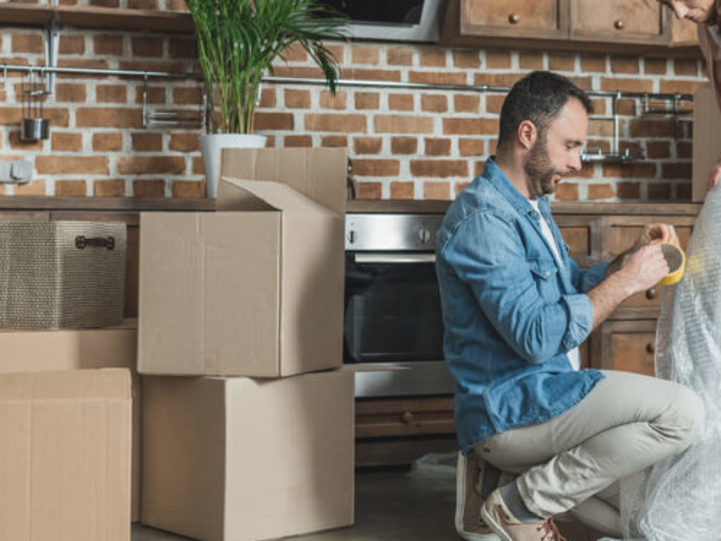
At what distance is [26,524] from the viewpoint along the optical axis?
2829 millimetres

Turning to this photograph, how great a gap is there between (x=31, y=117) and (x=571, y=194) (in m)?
1.86

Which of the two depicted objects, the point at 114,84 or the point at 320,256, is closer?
the point at 320,256

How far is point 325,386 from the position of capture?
295 centimetres

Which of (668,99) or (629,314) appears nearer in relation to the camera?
(629,314)

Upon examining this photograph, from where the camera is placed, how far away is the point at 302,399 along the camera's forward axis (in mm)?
2914

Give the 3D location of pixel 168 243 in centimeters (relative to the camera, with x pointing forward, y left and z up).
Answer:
(289, 43, 6)

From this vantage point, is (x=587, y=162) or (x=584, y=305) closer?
(x=584, y=305)

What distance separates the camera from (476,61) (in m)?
4.46

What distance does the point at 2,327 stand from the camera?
3.24m

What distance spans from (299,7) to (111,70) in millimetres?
659

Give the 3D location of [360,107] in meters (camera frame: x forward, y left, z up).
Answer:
(4.38, 0.00, 0.56)

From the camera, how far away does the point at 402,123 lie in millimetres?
4415

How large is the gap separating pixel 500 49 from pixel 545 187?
1.99m

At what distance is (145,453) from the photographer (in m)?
3.14

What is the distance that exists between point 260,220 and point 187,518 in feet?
2.32

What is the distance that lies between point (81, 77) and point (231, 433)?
5.94ft

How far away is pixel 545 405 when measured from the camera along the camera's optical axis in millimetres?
2453

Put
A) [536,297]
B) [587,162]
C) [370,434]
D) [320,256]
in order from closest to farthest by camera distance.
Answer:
[536,297]
[320,256]
[370,434]
[587,162]

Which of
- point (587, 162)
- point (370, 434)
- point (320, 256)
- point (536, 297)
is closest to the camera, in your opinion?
point (536, 297)

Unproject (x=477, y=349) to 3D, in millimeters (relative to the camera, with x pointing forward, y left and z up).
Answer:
(2536, -235, -158)

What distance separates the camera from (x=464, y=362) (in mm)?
2563

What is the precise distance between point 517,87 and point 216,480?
1080 mm
